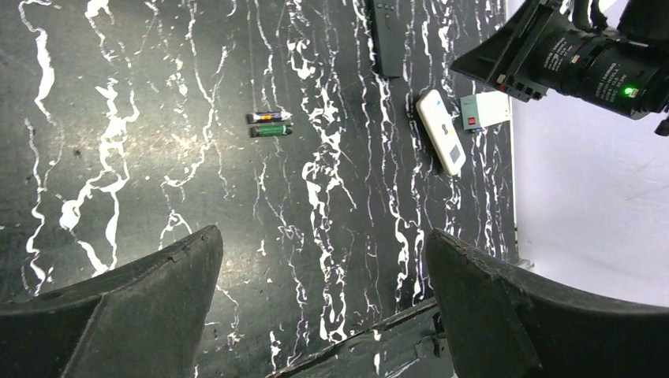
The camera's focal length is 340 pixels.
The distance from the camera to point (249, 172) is 0.333 meters.
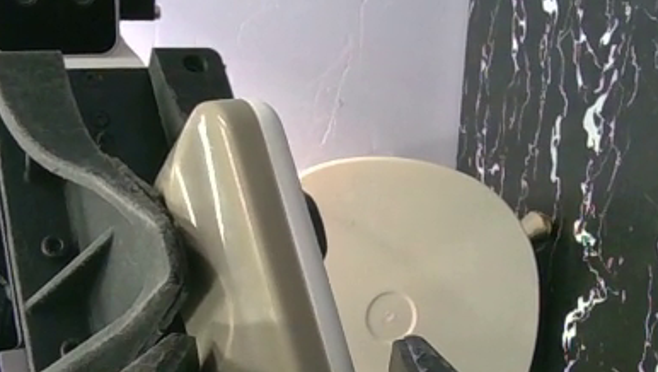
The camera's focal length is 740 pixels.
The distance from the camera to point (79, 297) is 0.190 meters.
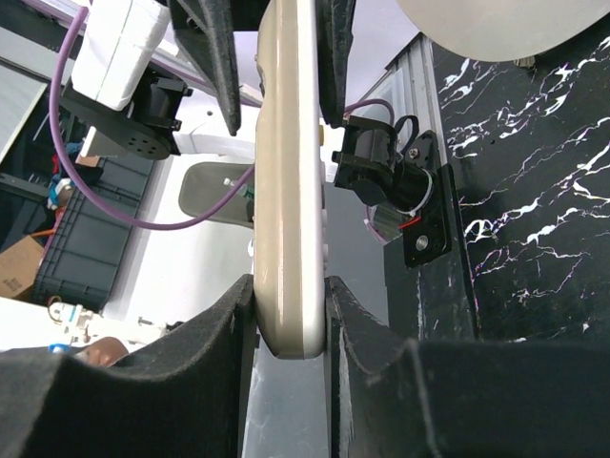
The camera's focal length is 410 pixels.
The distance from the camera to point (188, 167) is 2.392 meters.
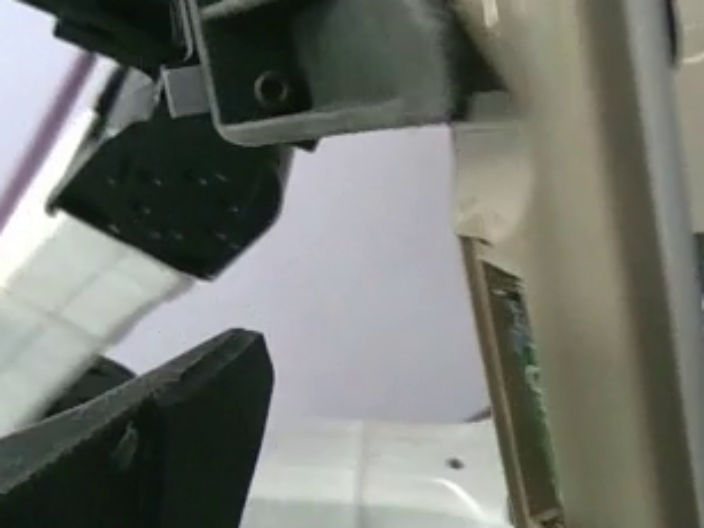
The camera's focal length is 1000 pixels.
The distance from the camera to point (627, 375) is 0.123 meters.
